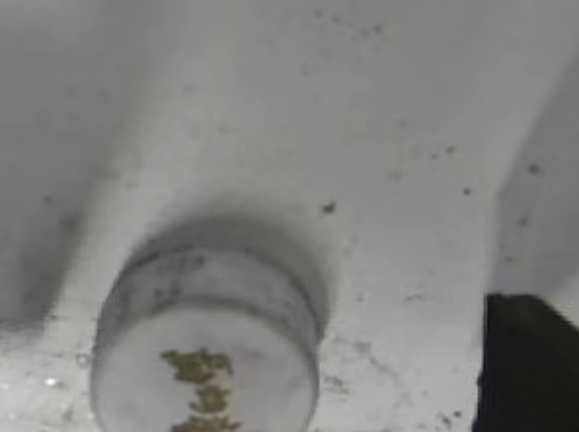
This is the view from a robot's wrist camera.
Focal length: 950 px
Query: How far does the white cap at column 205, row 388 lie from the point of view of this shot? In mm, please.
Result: Its depth is about 116 mm.
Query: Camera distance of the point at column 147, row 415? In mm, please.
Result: That's 118 mm.
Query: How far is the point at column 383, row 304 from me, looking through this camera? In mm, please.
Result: About 125 mm from the camera.
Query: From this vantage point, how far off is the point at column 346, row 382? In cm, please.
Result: It's about 13 cm away.
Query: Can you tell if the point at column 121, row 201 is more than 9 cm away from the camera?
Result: yes
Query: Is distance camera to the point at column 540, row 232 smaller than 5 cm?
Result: no
